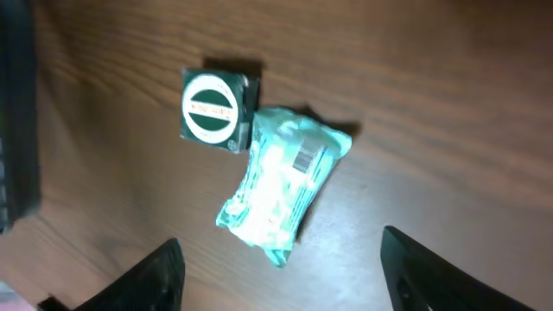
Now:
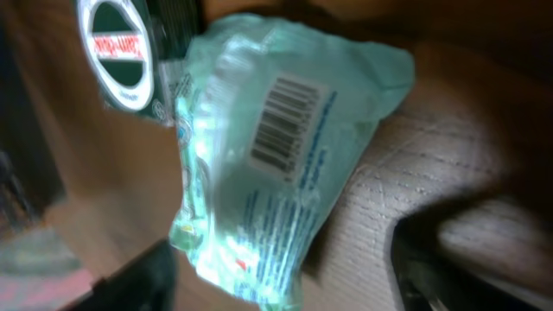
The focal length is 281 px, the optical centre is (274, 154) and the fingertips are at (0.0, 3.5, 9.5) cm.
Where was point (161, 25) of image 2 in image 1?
[245, 108]
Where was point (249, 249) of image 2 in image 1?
[278, 211]
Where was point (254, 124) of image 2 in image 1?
[294, 155]
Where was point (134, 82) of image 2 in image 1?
[215, 129]
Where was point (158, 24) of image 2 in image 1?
[244, 107]
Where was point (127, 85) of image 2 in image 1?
[208, 129]
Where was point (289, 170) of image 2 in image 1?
[306, 173]
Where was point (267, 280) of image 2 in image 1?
[284, 227]
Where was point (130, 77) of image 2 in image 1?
[213, 126]
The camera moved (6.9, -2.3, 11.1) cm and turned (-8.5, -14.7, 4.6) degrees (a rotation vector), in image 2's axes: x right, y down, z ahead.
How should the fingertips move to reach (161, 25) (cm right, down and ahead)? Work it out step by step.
Match in image 1: (245, 108)
Lens distortion: small
Corrected for the turn = (245, 108) rotated by (8.5, 14.7, -4.6) degrees = (312, 63)
Shift in x = 312 − 161 = 151 px
Pixels from centre = 312 − 274 = 38 px
Depth = (focal length × move right − pixels from centre × move ahead) / shift = (281 × 6.9 − 38 × 11.1) / 151 = (1938.9 − 421.8) / 151 = 1517.1 / 151 = 10.0 cm
Right of the camera = (x − centre x) × depth / focal length = (161 − 274) × 10.0 / 281 = -4.0 cm
Down from the camera = (y − centre y) × depth / focal length = (25 − 154) × 10.0 / 281 = -4.6 cm
From the fingertips = (right, down, depth) − fingertips = (-4.0, -4.6, 10.0) − (0.0, 3.5, 9.5) = (-4.0, -8.1, 0.5) cm
If I closed now, would that point be between the fingertips? no
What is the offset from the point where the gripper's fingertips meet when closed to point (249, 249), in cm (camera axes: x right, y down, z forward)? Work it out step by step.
Match in image 1: (278, 211)
Lens distortion: small
Corrected for the turn = (278, 211) rotated by (8.5, 14.7, -4.6) degrees = (354, 166)
Shift in x = 354 − 249 = 105 px
Pixels from centre = 354 − 274 = 80 px
Depth = (focal length × move right − pixels from centre × move ahead) / shift = (281 × 6.9 − 80 × 11.1) / 105 = (1938.9 − 888) / 105 = 1050.9 / 105 = 10.0 cm
Right of the camera = (x − centre x) × depth / focal length = (249 − 274) × 10.0 / 281 = -0.9 cm
Down from the camera = (y − centre y) × depth / focal length = (249 − 154) × 10.0 / 281 = 3.4 cm
From the fingertips = (right, down, depth) − fingertips = (-0.9, 3.4, 10.0) − (0.0, 3.5, 9.5) = (-0.9, -0.1, 0.5) cm
If I closed now, would that point be between the fingertips? maybe
